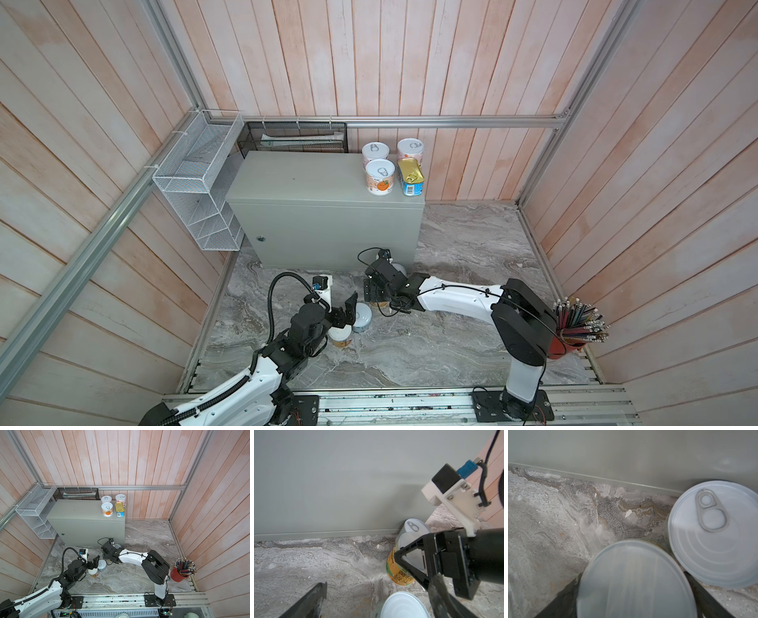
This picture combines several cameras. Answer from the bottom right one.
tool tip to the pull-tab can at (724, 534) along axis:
0.4 inches
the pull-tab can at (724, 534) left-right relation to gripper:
Right
